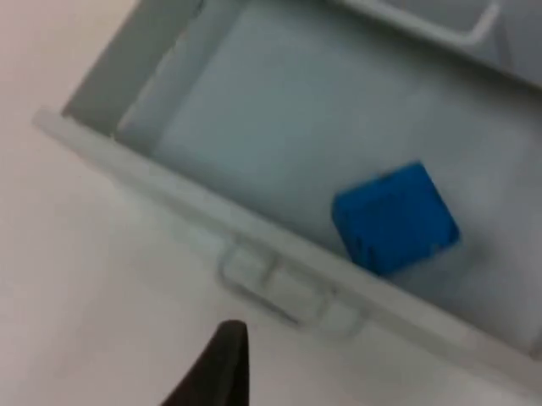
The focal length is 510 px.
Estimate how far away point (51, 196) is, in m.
0.35
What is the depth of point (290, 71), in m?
0.35
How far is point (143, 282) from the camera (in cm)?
32.6
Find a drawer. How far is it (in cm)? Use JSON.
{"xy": [238, 110], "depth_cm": 34.6}
